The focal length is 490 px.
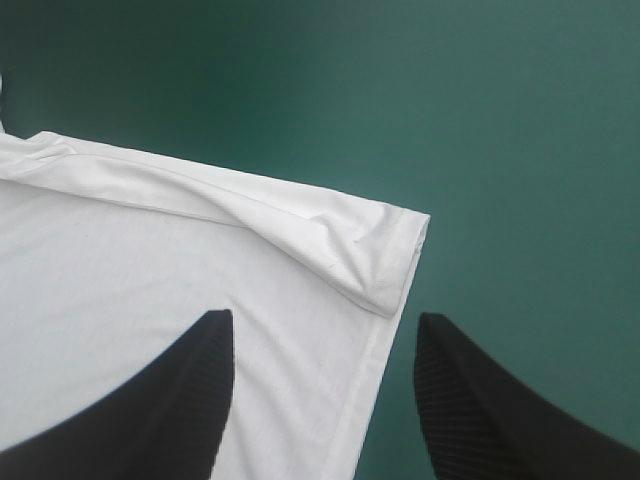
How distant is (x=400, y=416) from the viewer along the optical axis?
0.379 meters

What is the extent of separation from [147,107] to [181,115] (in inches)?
1.45

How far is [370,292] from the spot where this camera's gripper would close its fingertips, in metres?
0.274

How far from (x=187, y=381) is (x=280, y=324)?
0.326 meters

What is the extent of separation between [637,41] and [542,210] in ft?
0.637

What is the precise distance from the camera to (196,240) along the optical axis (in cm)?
43.6

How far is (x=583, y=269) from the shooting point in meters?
0.401

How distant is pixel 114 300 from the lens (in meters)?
0.425

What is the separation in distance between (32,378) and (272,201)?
9.59 inches

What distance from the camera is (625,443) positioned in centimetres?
36.0

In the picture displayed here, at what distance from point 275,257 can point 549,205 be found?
0.776ft

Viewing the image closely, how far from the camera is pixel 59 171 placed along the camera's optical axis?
46.5cm

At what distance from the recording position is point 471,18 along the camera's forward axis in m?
0.485

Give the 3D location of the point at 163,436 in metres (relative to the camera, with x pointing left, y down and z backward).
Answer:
(0.023, 0.032, -0.074)

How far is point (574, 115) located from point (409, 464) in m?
0.326

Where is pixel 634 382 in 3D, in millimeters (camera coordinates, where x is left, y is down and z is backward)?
(-236, 124, -372)

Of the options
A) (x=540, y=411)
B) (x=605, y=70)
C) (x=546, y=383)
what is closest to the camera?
(x=540, y=411)

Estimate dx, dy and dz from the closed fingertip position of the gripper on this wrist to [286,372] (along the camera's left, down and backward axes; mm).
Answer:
(27, 92, -272)

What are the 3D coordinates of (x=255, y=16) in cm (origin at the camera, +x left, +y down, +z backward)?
(6.5, -20.6, -51.1)

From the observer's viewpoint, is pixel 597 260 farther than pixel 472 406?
Yes

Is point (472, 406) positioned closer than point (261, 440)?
Yes

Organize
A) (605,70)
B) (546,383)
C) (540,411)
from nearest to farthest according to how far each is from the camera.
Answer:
(540,411)
(546,383)
(605,70)

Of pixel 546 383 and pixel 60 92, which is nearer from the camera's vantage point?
pixel 546 383

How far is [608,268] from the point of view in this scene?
40.0 cm

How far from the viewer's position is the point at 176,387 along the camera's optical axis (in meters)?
0.083

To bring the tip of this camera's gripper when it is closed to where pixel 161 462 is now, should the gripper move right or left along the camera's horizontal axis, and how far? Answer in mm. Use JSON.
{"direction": "left", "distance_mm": 24}

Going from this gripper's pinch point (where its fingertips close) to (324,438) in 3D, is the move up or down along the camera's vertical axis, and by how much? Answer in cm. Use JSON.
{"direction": "down", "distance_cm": 13.5}
